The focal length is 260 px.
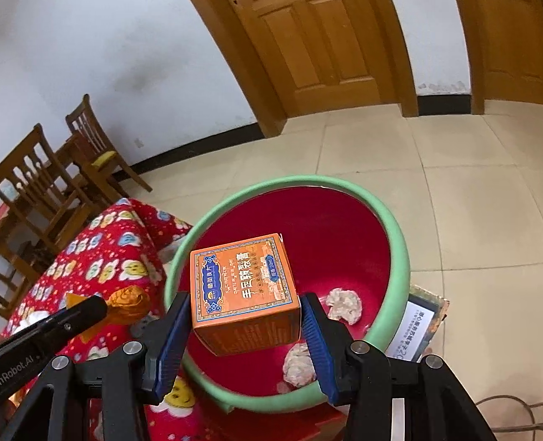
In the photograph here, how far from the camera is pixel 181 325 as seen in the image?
0.09 metres

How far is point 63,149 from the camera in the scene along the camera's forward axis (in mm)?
1044

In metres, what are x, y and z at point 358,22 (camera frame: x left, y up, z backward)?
(-0.513, 1.107, -1.075)

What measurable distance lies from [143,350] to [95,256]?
0.33 meters

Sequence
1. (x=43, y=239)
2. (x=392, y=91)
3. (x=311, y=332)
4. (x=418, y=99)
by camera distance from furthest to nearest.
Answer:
1. (x=392, y=91)
2. (x=418, y=99)
3. (x=43, y=239)
4. (x=311, y=332)

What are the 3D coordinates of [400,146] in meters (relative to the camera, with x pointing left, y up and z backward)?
(-0.623, 0.356, -1.093)

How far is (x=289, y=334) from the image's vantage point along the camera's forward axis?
0.12m

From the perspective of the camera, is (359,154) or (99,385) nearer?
(99,385)

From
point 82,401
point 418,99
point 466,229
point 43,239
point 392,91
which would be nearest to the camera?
point 82,401

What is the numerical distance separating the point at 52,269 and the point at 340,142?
1322 mm

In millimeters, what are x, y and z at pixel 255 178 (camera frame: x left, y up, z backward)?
(81, 220, -1355)

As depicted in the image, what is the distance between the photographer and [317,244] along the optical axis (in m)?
0.35

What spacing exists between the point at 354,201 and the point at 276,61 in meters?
1.53

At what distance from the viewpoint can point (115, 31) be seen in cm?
114.0

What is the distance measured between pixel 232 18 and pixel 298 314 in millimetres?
1648

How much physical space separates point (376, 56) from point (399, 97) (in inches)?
10.91

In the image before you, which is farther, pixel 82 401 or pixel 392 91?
pixel 392 91

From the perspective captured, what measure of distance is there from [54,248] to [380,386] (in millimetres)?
1420

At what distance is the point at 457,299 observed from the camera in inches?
22.02

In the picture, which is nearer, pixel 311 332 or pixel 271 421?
pixel 311 332

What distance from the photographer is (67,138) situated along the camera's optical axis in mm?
2028

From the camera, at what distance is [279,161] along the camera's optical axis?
1.39m

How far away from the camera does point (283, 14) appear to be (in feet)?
3.79
